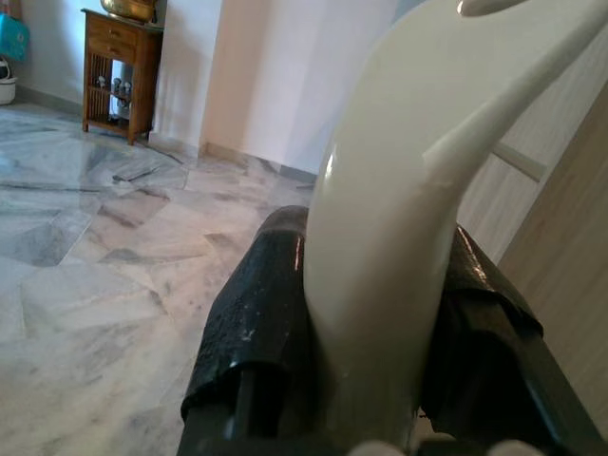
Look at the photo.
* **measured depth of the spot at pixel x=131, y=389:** 91.5cm
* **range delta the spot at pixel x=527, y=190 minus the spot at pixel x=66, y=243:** -71.0cm
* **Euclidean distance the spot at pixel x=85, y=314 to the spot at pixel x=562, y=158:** 116.8cm
